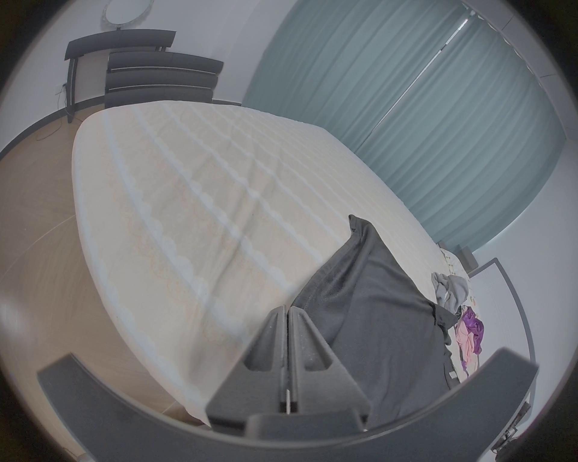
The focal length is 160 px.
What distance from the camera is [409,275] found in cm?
37.7

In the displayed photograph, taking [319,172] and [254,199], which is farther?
[319,172]

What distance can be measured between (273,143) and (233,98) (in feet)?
6.73

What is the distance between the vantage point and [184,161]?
8.32 inches

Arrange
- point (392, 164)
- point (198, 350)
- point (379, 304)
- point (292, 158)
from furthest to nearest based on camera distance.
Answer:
point (392, 164), point (292, 158), point (379, 304), point (198, 350)

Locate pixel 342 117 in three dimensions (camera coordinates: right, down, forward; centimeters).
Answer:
(53.3, -111.2, 128.0)

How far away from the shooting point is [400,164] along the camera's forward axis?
1.21 metres

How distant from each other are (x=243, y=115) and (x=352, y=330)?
2.164 ft

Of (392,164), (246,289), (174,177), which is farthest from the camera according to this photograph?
(392,164)

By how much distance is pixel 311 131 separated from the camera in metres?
0.81

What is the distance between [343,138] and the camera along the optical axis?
4.525ft

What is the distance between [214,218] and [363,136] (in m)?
1.62

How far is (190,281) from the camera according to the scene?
0.441ft

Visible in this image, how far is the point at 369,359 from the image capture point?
0.553 ft

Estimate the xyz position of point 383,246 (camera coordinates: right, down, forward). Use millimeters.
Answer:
(241, 41, 360)

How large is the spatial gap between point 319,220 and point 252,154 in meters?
0.21

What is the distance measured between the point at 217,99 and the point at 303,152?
1971 mm

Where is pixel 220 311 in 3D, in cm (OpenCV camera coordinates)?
(-6.6, 7.8, 13.4)

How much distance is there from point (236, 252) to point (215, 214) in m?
0.06

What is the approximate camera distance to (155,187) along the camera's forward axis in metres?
0.16

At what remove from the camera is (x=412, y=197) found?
126.5cm

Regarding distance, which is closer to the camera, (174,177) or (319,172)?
(174,177)

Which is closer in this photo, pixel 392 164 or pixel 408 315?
pixel 408 315
